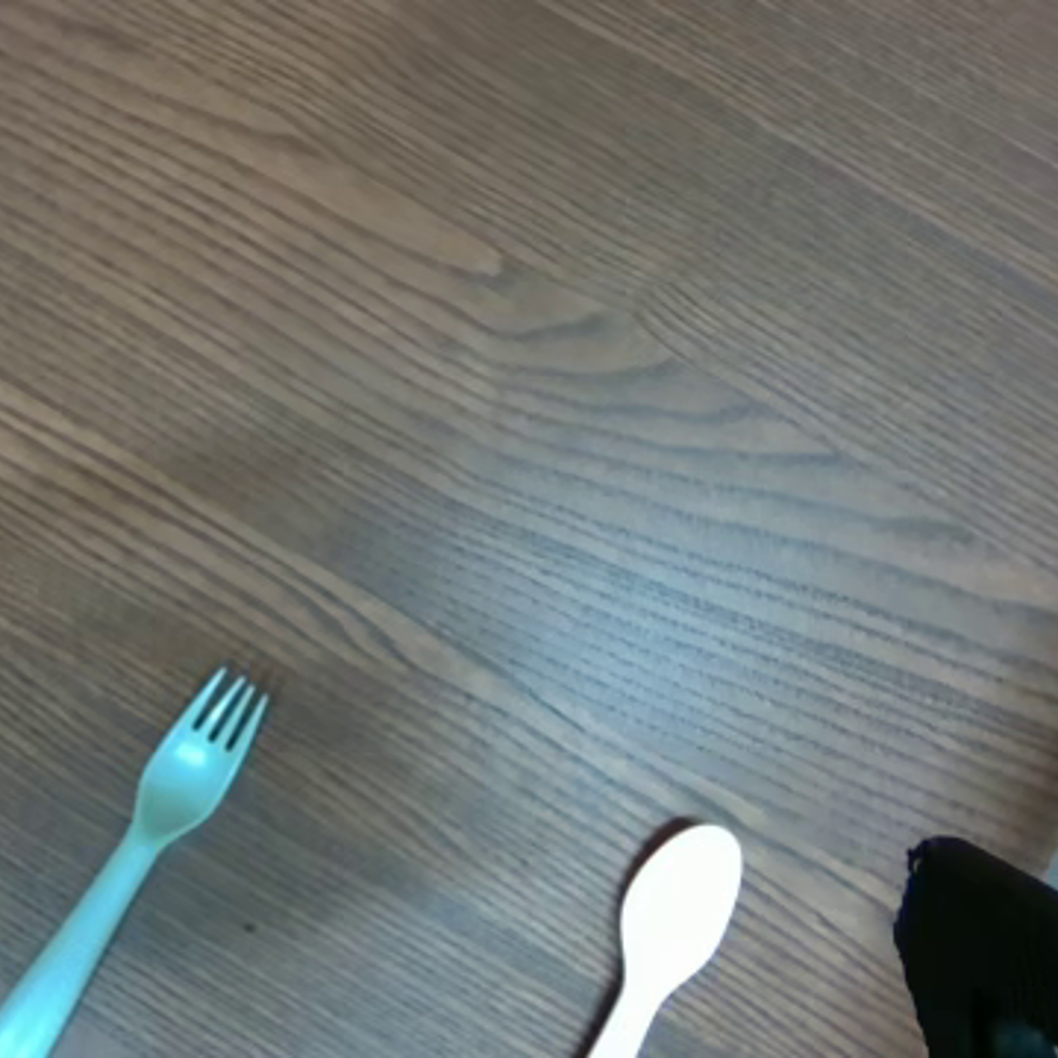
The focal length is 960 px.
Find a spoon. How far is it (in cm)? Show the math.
Pixel: (683, 891)
Edge pixels: (620, 925), (702, 966)
Size in the image = sqrt((702 - 620)^2 + (966 - 925)^2) = 92 px
Actual size: about 2.9 cm
Depth = focal length * actual size / size in the image = 960 * 2.9 / 92 = 30.3 cm
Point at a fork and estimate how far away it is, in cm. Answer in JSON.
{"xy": [198, 753], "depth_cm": 29.8}
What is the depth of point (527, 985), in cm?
30.4
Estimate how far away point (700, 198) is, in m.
0.332
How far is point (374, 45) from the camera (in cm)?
33.2
